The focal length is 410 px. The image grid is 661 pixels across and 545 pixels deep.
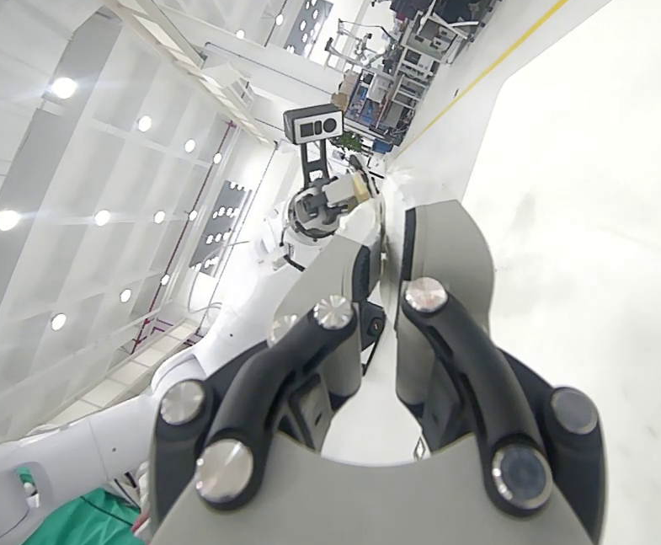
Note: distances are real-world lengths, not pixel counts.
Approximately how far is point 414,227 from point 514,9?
14.462 ft

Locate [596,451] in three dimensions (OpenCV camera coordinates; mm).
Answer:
(46, 31, 69)

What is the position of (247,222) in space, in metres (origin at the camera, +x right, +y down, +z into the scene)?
(-1.379, -0.863, 7.200)

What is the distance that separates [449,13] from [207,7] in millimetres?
3134

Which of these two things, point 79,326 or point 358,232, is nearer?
point 358,232

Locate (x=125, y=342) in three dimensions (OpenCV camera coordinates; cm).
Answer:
(-325.0, 112.5, 695.6)

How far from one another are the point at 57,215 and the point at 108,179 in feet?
2.506

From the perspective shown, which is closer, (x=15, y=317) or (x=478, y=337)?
(x=478, y=337)

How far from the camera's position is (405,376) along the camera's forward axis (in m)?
0.104

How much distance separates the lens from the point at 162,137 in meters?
5.608

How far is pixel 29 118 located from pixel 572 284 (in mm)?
4411

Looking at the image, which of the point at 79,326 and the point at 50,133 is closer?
the point at 50,133

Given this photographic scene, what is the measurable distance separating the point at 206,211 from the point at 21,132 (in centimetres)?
373.9

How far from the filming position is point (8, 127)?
3.294 metres

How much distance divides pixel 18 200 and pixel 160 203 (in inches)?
100.20

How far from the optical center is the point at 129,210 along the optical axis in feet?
18.644

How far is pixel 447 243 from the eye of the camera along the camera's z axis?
10.8cm

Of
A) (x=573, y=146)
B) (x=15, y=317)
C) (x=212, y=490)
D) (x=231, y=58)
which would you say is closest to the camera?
(x=212, y=490)

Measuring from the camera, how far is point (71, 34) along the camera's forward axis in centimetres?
330.3

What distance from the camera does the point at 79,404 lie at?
659.2cm

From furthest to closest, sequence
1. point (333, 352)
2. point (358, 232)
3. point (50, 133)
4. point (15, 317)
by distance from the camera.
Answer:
point (15, 317)
point (50, 133)
point (358, 232)
point (333, 352)

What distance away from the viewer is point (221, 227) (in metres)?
7.190

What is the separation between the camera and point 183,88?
18.026 feet
